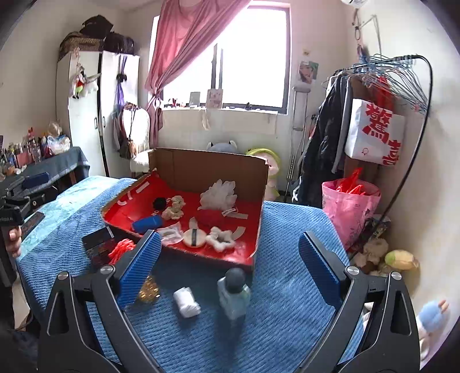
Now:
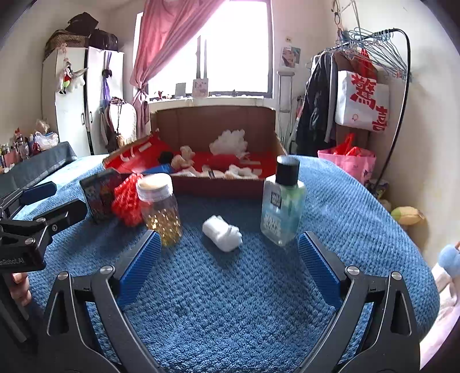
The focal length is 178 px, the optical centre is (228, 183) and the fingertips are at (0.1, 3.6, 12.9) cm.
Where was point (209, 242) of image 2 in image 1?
[176, 307]
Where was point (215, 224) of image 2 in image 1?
[182, 296]
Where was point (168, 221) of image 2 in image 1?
[149, 287]
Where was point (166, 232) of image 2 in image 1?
[146, 295]
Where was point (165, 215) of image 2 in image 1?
[147, 282]
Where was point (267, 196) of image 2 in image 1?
[220, 290]
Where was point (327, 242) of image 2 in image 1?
[270, 323]
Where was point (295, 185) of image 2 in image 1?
[242, 291]
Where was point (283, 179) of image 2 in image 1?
[231, 288]
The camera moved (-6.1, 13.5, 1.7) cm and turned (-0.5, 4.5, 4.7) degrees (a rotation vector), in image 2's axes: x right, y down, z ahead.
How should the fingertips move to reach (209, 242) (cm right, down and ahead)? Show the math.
Same point in image 1: (176, 307)
Lens distortion: too large to triangulate
Estimated depth ≈ 20.7 cm
Right of the camera ≈ -2.3 cm
Down from the camera ≈ 7.1 cm
Offset = (right, down, depth) − fingertips = (-2.3, 7.1, 20.7) − (0.1, 3.6, 12.9) = (-2.4, 3.5, 7.8) cm
Between the fingers? no
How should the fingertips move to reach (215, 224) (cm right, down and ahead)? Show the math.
Same point in image 1: (182, 296)
Lens distortion: too large to triangulate
Estimated depth ≈ 21.2 cm
Right of the camera = (x − centre x) × depth / focal length = (215 − 228) × 21.2 / 178 = -1.5 cm
Down from the camera = (y − centre y) × depth / focal length = (224 − 183) × 21.2 / 178 = 4.9 cm
Offset = (right, down, depth) − fingertips = (-1.5, 4.9, 21.2) − (0.1, 3.6, 12.9) = (-1.6, 1.3, 8.3) cm
Between the fingers? no
